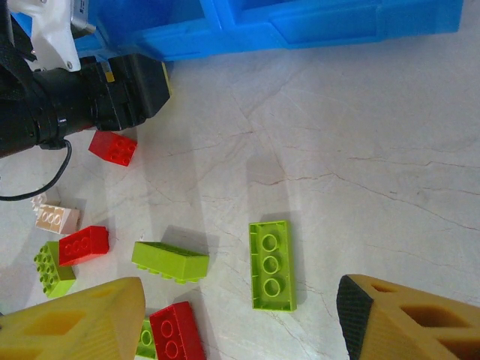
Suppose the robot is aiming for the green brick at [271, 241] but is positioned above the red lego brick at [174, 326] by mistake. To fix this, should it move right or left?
Right.
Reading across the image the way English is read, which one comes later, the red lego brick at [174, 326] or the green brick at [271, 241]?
The green brick.
